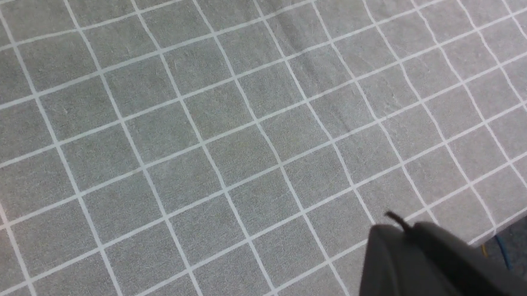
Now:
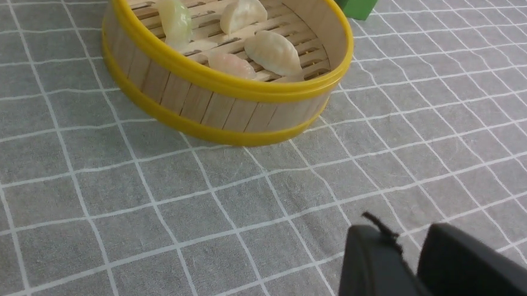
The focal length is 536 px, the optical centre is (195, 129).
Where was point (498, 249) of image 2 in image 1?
[460, 34]
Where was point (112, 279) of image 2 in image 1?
[105, 82]
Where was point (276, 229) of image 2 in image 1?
[251, 30]
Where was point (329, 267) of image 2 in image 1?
[297, 61]
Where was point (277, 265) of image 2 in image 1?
[250, 63]
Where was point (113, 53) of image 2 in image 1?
out of view
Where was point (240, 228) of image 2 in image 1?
[218, 31]
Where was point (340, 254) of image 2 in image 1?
[308, 48]
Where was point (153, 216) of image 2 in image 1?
[137, 24]
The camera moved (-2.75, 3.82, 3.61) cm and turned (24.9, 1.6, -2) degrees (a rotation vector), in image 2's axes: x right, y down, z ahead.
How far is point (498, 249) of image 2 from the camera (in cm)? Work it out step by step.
Same point in image 1: (460, 34)
Lens distortion: small
Without the rotation = (460, 34) rotated by (-24.9, -1.6, 2) degrees = (446, 280)
Parallax in x = 446 - 498 = -52 px
Pixels from centre = 446 - 195 = 251 px
Depth = (focal length * move right - pixels from centre * move ahead) / parallax = (536 * (-2.75) - 251 * 3.61) / (-52) = (-1474 - 906.11) / (-52) = -2380.11 / (-52) = 45.8 cm
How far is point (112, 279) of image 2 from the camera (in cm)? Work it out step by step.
Same point in image 1: (105, 82)
Lens distortion: small
Without the rotation = (105, 82) rotated by (-24.9, -1.6, 2) degrees = (81, 320)
Parallax in y = 320 - 279 = 41 px
Pixels from centre = 320 - 129 = 191 px
Depth = (focal length * move down - pixels from centre * move ahead) / parallax = (536 * 3.82 - 191 * 3.61) / 41 = (2047.52 - 689.51) / 41 = 1358.01 / 41 = 33.1 cm
